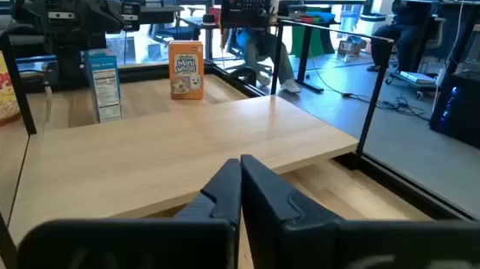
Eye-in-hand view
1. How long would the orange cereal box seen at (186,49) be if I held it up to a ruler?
12.4 cm
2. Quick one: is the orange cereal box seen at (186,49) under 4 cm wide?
Nope
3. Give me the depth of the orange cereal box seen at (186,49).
58.3 cm
